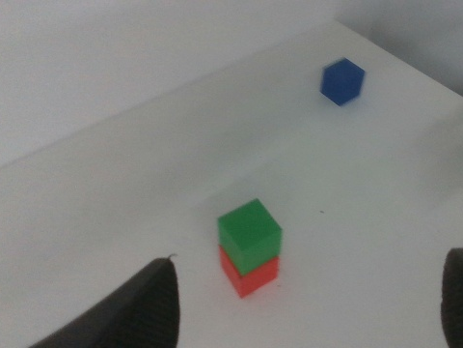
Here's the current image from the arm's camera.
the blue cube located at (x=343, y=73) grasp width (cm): 7.2
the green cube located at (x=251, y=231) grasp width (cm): 6.3
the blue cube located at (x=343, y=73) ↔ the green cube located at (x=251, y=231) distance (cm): 37.1
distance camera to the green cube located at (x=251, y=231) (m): 0.441
